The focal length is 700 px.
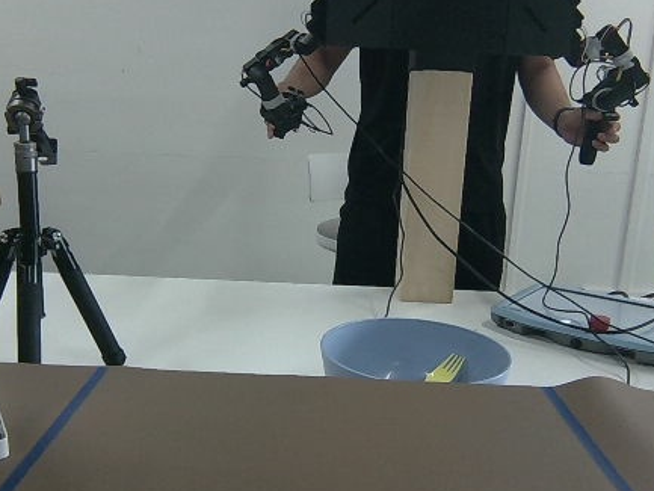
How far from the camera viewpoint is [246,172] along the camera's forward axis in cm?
241.2

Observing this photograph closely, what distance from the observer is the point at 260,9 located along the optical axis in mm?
2308

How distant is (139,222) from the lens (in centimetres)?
243.6

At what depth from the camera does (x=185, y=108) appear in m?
2.361

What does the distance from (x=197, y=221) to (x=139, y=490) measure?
2.045 meters

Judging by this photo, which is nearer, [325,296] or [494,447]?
[494,447]

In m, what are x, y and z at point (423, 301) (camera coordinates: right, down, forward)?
(0.167, 0.097, 1.217)

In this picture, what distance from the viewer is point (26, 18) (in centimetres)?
228.3

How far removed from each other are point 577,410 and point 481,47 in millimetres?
720

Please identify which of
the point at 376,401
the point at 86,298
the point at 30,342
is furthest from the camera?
the point at 86,298

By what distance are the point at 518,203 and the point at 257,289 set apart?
1510 mm

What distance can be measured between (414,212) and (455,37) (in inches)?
11.35

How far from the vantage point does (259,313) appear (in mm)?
1109

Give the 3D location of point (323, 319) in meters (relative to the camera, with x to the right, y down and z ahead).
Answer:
(-0.005, 0.116, 1.099)

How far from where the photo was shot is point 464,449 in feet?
1.677

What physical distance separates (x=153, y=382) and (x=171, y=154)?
188.5 cm

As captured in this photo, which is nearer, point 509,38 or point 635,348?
point 635,348

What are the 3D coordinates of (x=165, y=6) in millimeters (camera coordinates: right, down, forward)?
(-525, -775, 2293)

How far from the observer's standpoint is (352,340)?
30.46 inches

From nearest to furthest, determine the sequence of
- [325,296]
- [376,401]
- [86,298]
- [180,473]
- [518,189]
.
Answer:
[180,473]
[376,401]
[86,298]
[325,296]
[518,189]

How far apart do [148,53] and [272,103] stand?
1.183 m

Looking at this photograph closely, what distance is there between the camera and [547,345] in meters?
1.030

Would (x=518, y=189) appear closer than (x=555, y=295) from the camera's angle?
No
